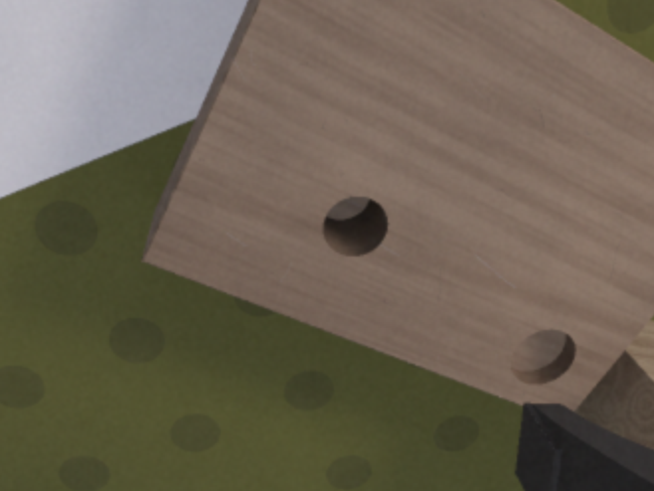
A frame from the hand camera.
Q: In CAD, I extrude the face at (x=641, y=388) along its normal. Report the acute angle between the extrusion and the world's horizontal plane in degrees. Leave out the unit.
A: 0
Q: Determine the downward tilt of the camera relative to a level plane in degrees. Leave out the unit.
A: 63
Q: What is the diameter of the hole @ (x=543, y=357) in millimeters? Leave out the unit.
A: 19
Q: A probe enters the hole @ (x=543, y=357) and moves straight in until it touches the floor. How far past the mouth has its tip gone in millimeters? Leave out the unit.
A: 7
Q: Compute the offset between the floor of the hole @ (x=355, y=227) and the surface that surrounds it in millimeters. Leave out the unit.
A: 23
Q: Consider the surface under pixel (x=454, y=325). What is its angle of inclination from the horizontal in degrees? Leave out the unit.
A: 0
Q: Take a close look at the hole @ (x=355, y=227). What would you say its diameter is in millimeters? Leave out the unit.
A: 16
